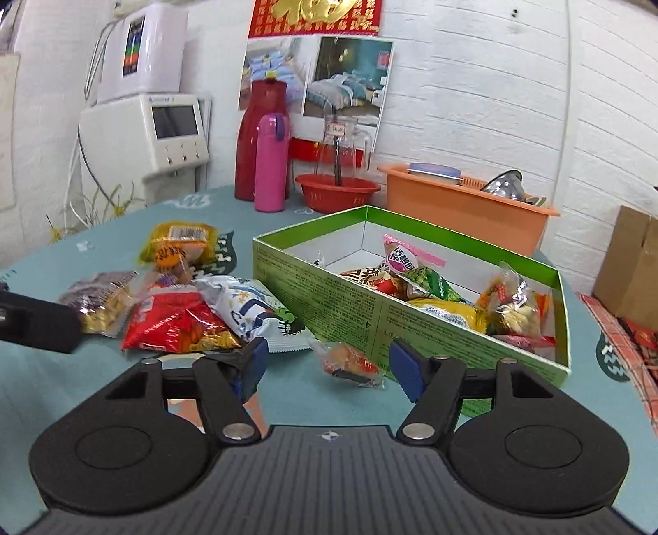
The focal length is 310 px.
Operator: Is pixel <112, 185> or is pixel <473, 37> the farther one from the camera? Use a full sentence.
Robot: Seen from the camera, of pixel <112, 185> and pixel <473, 37> the further one is pixel <112, 185>.
Operator: From this vantage point, how far off is pixel <460, 215>? Use a full sentence.
Robot: Pixel <460, 215> lies at roughly 17.1 inches from the camera.
Operator: Who's closer to the camera, pixel <558, 379> or pixel <301, 108>? Use a full sentence.
Robot: Between pixel <558, 379> and pixel <301, 108>, the lens is nearest to pixel <558, 379>.
Operator: What is the depth value of pixel <234, 114>? Use a full sentence.
Robot: The camera sees pixel <234, 114> at a depth of 29.6 inches.
Operator: What is the depth value of pixel <431, 22>? Use a full sentence.
Robot: Pixel <431, 22> sits 20.0 inches from the camera.
